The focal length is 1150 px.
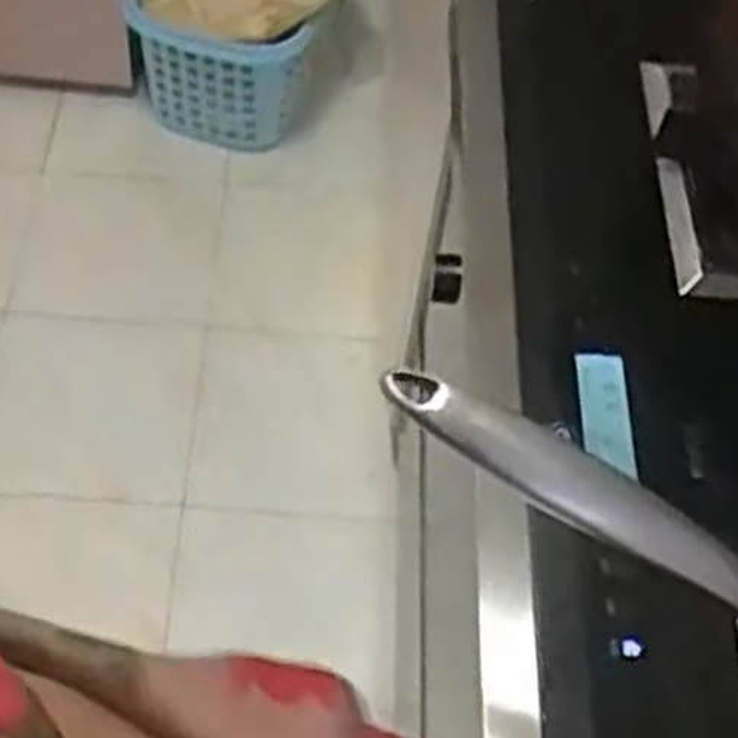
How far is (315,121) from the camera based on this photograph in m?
1.82

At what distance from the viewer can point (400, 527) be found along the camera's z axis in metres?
1.45

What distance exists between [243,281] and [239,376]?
0.40m

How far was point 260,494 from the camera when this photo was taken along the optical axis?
5.186 feet

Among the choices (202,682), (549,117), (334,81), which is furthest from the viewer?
(334,81)

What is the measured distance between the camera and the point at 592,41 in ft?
4.27

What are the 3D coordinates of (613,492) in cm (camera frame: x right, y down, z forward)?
(10.0, 5.1, 47.9)

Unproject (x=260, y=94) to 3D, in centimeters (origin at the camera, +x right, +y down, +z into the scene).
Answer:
(-16.5, -41.4, 173.4)

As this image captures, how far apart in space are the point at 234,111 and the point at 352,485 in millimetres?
631

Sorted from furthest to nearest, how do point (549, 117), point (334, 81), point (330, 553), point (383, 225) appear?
1. point (383, 225)
2. point (334, 81)
3. point (330, 553)
4. point (549, 117)

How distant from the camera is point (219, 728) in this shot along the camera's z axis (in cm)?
24.1

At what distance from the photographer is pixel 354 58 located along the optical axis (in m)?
1.75

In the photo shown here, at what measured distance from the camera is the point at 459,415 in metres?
0.47

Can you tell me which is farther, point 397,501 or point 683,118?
point 397,501

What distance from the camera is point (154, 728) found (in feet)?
0.79

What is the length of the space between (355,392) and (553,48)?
1.657 feet

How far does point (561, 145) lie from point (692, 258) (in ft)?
2.32

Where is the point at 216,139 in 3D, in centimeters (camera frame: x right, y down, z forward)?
(-24.3, -36.6, 182.4)

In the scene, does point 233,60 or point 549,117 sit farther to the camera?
point 233,60

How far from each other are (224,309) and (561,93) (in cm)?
82.2

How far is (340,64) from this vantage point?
173.8cm

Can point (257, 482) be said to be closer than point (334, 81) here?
Yes

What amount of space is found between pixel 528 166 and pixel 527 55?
0.18 meters
